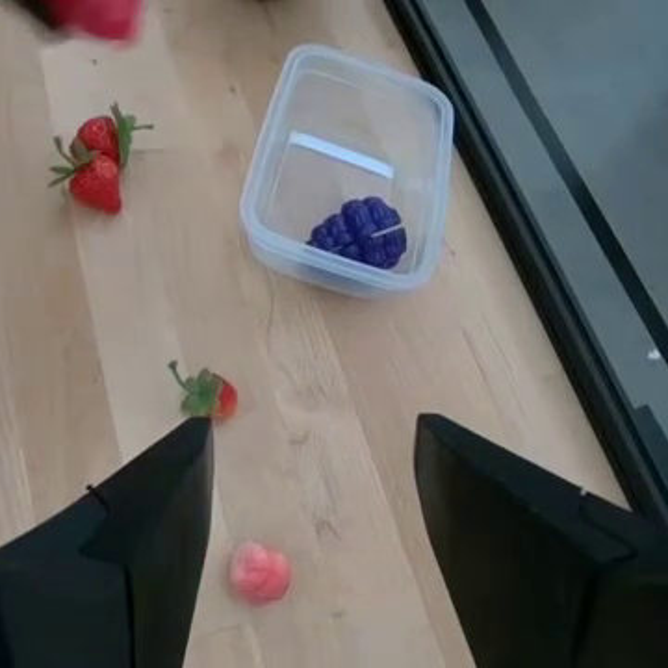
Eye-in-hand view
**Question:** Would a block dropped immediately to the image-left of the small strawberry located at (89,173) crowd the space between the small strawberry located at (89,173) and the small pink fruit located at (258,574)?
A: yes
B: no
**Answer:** B

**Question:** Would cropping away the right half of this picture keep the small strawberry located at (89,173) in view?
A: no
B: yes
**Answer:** B

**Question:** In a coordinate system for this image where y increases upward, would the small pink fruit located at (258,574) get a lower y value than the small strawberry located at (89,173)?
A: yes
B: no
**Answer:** A

